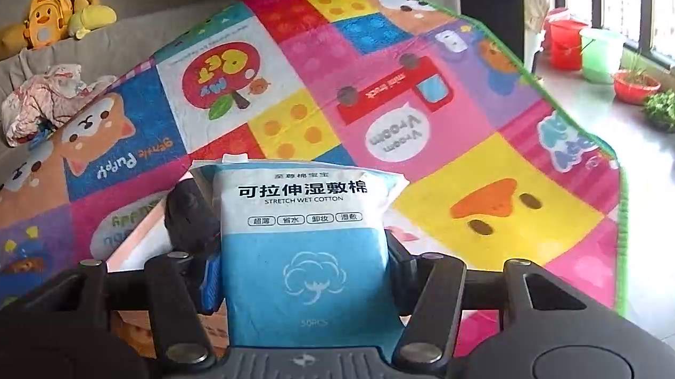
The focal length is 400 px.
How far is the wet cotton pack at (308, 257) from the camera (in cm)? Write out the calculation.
Actual size: about 4.8 cm
Endpoints: (221, 255), (388, 260)
Size in the image = sqrt((388 - 221)^2 + (260 - 255)^2) = 167 px
Depth = focal length * actual size / size in the image = 400 * 4.8 / 167 = 11.5 cm
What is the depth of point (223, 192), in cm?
12.2
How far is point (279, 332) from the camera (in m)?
0.098
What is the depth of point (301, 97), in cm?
56.1
